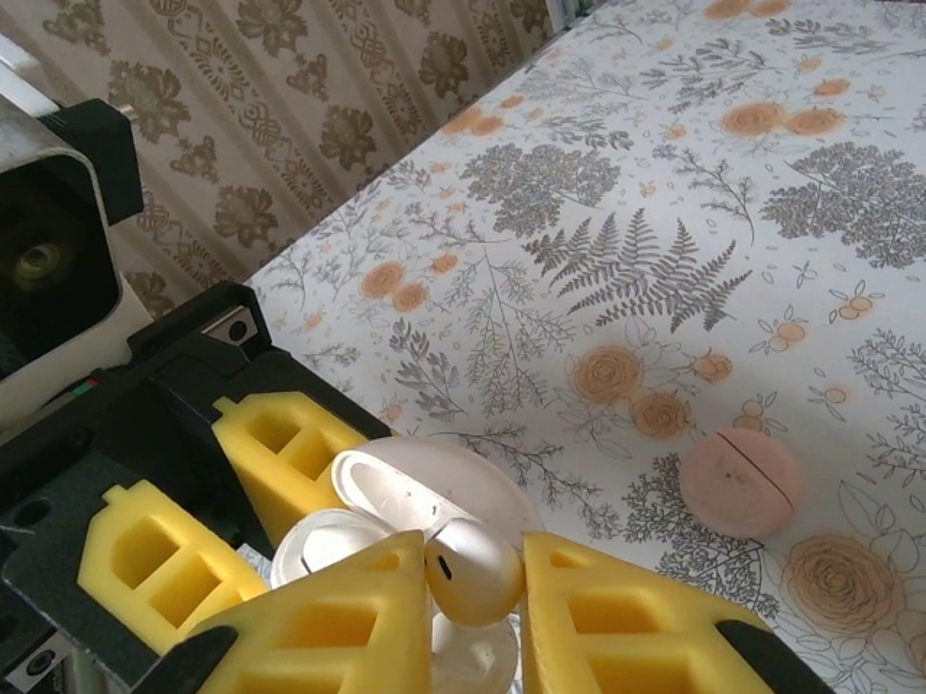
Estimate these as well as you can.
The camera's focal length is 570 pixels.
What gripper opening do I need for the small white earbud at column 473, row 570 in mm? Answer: 16 mm
